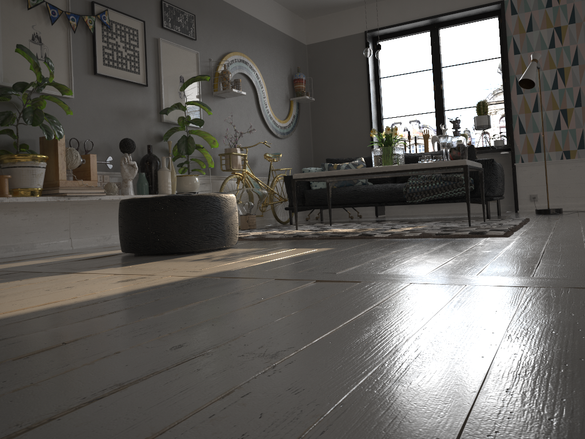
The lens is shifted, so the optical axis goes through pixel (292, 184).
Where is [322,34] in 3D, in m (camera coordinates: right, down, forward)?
(0.44, -2.22, 7.48)

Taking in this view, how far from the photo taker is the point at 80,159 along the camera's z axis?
3.67 m

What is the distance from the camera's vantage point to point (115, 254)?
315cm

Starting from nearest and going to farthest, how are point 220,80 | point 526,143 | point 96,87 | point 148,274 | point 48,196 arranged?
1. point 148,274
2. point 48,196
3. point 96,87
4. point 220,80
5. point 526,143

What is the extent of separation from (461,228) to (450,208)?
3.51 meters

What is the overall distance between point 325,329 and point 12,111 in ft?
10.8

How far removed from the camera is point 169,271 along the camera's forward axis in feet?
6.95

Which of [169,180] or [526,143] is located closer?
[169,180]

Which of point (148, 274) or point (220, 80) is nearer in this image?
point (148, 274)

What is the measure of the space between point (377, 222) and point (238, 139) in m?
1.79

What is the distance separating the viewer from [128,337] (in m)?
1.04

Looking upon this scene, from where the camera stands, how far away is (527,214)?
5446 mm

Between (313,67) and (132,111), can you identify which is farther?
(313,67)

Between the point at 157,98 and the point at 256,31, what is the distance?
7.05 ft

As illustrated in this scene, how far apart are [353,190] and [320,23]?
10.5 ft

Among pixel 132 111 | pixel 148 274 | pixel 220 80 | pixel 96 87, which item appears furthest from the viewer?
pixel 220 80

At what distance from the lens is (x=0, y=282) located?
2.05 meters

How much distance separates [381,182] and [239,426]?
212 inches

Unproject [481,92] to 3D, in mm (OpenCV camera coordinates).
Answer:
(13343, -6542, 35720)

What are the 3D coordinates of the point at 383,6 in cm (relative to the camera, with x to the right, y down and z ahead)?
(126, -249, 703)

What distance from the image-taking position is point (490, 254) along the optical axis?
210 centimetres

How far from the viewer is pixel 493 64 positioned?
116 feet

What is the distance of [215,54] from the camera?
5.60m
